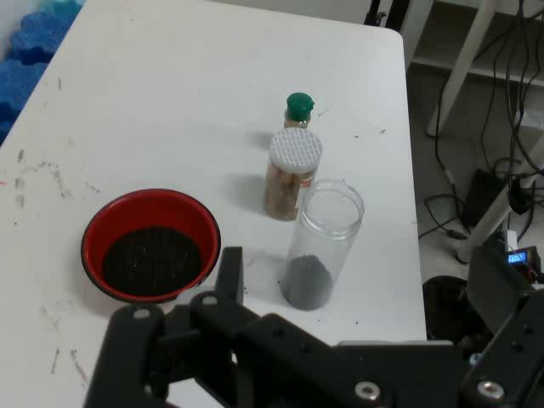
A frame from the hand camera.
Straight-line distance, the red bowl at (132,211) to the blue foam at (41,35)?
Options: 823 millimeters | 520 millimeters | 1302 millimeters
520 millimeters
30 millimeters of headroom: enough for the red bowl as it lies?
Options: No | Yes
No
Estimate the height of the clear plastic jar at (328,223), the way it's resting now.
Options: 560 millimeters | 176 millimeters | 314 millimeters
176 millimeters
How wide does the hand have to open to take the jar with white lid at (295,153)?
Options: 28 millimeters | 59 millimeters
59 millimeters
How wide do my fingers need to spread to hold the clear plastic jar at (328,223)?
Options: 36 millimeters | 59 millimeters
59 millimeters
